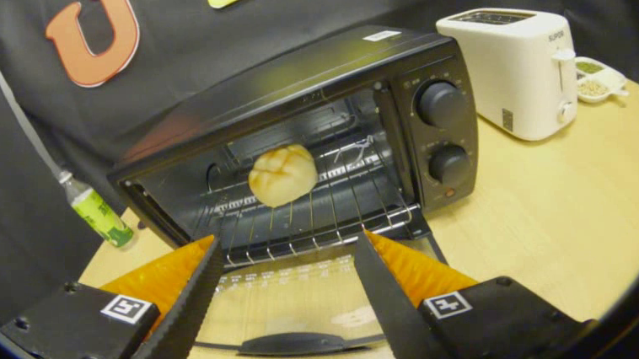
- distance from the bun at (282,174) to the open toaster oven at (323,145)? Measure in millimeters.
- 169 mm.
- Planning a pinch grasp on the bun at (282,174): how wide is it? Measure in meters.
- 0.069 m.
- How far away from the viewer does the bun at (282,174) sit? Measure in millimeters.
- 253 mm.
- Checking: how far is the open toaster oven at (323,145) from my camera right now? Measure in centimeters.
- 41.0 cm.
